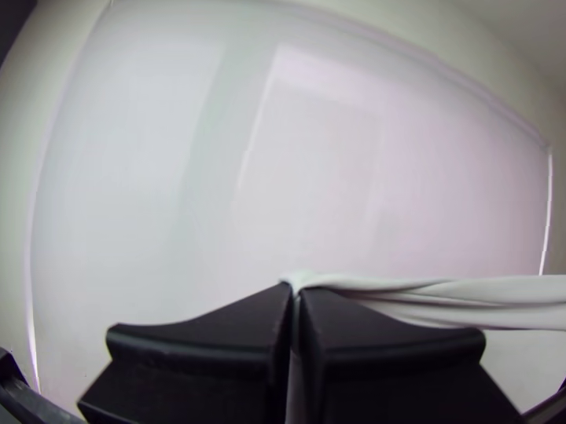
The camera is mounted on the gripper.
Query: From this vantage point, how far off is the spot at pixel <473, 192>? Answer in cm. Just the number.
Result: 63
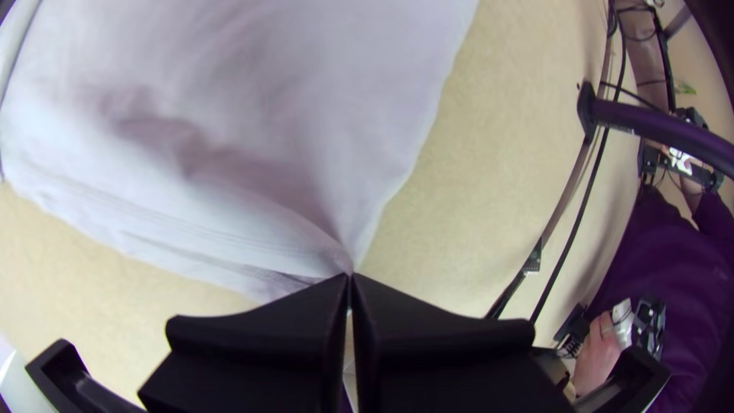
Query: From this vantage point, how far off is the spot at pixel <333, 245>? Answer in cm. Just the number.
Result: 13
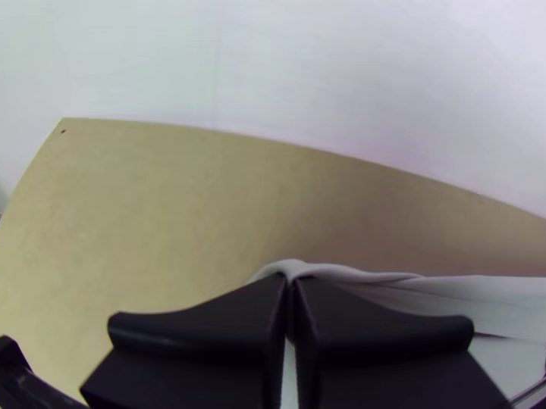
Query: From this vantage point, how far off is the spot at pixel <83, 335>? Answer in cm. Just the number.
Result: 14
